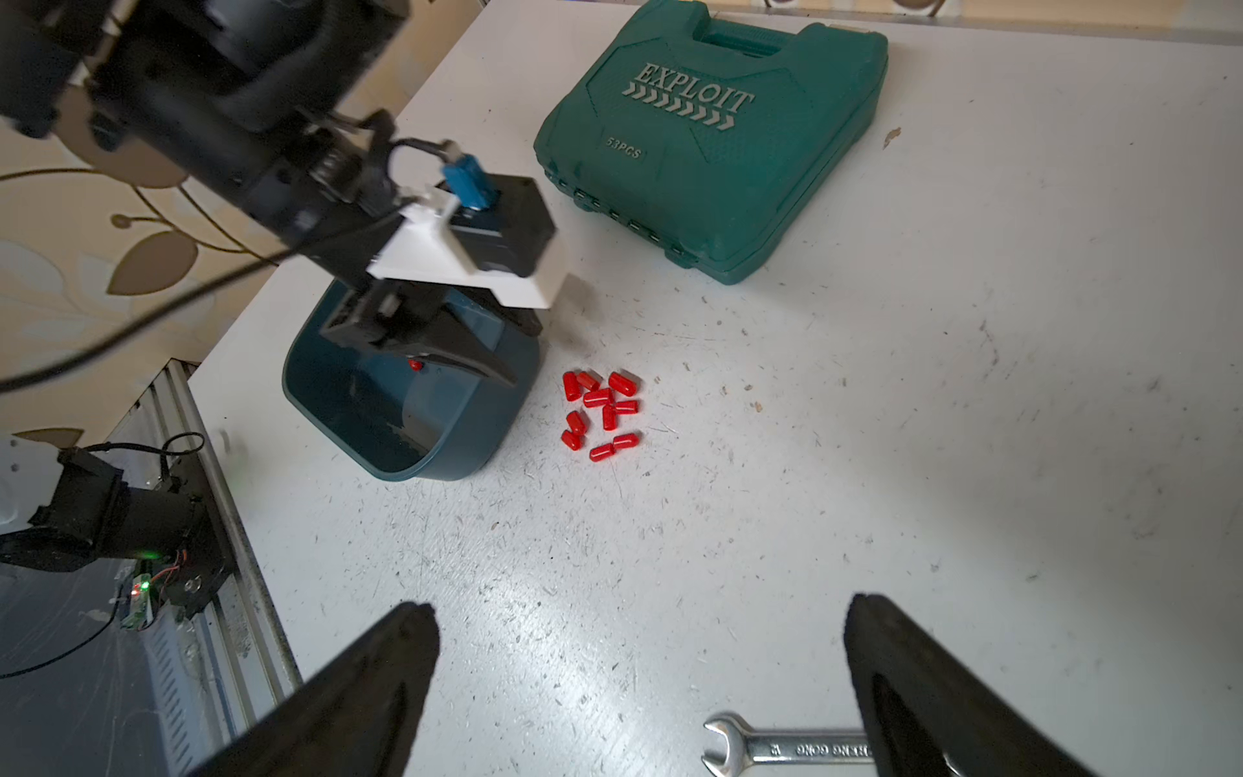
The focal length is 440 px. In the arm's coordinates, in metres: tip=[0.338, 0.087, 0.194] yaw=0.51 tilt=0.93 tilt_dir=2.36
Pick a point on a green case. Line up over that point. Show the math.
Green case: pixel (709, 120)
Spot straight below the gripper: (744, 605)
Offset right in the picture: about 0.012 m (as if seen from straight overhead; perspective puts the point's pixel left of the landing spot)
Offset up in the picture: about 0.308 m
Picture right, in the arm's axes = (cos(yaw), sin(yaw)) = (cos(0.51), sin(0.51)) = (0.873, 0.488)
Picture up, in the arm's axes = (-sin(yaw), cos(yaw)) = (-0.488, 0.873)
Move = offset right * picture right + offset up * picture up = 0.012 * (0.873, 0.488) + 0.308 * (-0.488, 0.873) = (-0.140, 0.275) m
New position = tip + move = (0.338, 0.087) + (-0.140, 0.275) = (0.198, 0.362) m
Distance to move = sqrt((-0.140)^2 + 0.275^2) = 0.309 m
Lined up already (within 0.02 m)? 0.309 >= 0.02, so no
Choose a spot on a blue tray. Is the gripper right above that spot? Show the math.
Blue tray: pixel (416, 425)
Spot straight below the gripper: (744, 605)
Offset right in the picture: about -0.286 m
Offset up in the picture: about 0.136 m
Picture right, in the arm's axes = (cos(yaw), sin(yaw)) = (cos(0.51), sin(0.51)) = (0.873, 0.488)
Picture up, in the arm's axes = (-sin(yaw), cos(yaw)) = (-0.488, 0.873)
Move = offset right * picture right + offset up * picture up = -0.286 * (0.873, 0.488) + 0.136 * (-0.488, 0.873) = (-0.316, -0.021) m
New position = tip + move = (0.338, 0.087) + (-0.316, -0.021) = (0.022, 0.066) m
Distance to move = sqrt((-0.316)^2 + (-0.021)^2) = 0.317 m
Lined up (within 0.02 m)? 0.317 >= 0.02, so no
